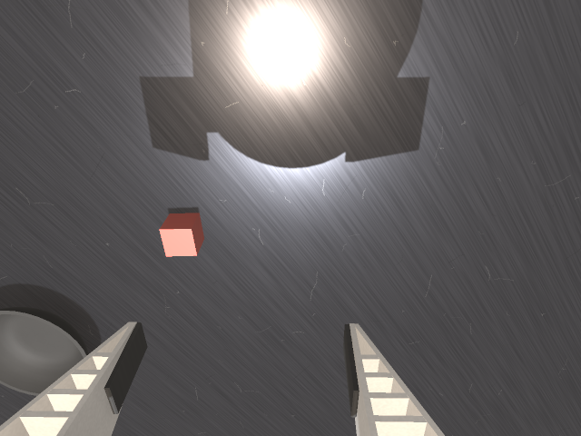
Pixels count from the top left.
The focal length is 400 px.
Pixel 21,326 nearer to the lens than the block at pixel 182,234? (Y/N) N
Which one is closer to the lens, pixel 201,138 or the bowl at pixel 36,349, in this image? pixel 201,138
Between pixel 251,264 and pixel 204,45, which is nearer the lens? pixel 204,45
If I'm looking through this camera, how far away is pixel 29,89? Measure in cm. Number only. 19.9
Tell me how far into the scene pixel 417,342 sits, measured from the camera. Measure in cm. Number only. 27.2
